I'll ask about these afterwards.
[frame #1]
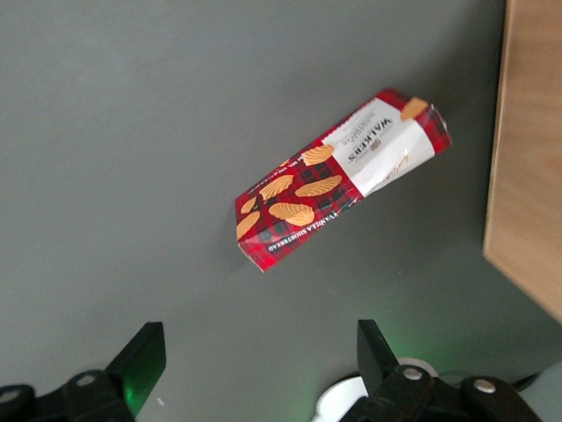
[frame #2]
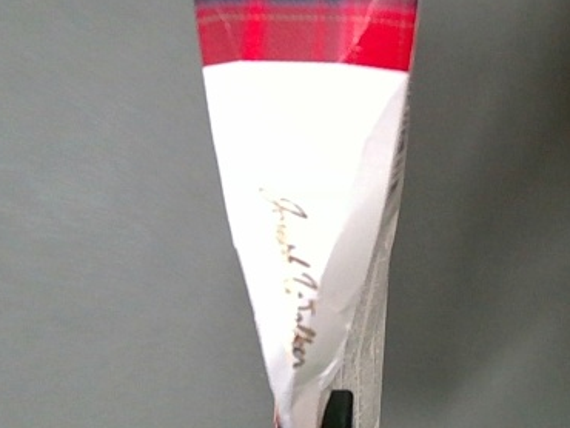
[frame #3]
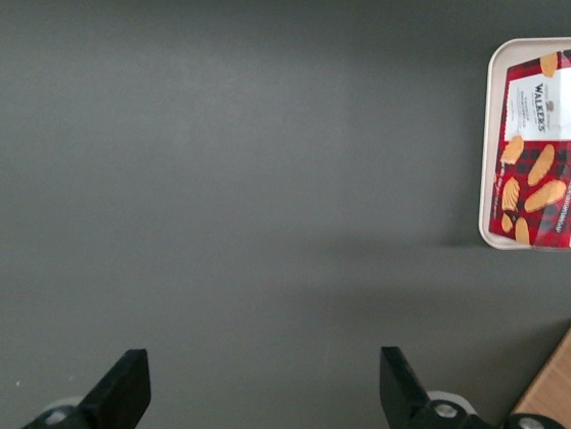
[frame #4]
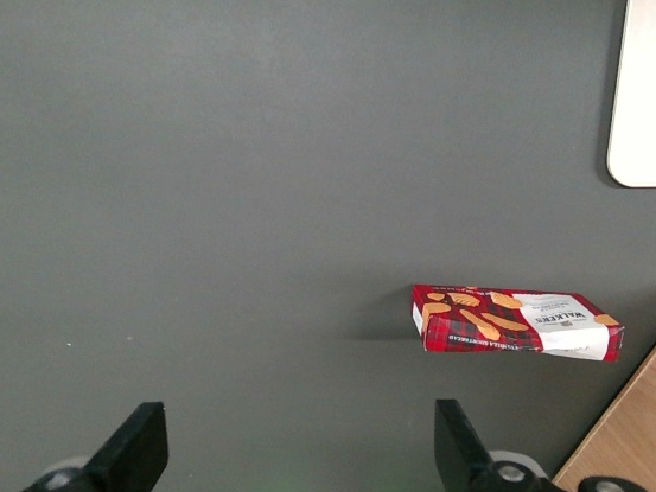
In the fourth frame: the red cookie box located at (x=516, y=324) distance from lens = 51 cm
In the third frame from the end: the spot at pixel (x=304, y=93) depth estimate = 12 cm
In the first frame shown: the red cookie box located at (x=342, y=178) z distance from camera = 31 cm
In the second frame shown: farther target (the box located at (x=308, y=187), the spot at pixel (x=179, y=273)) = the spot at pixel (x=179, y=273)
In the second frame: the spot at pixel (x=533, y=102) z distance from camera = 28 cm
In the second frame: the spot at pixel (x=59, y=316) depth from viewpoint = 31 cm
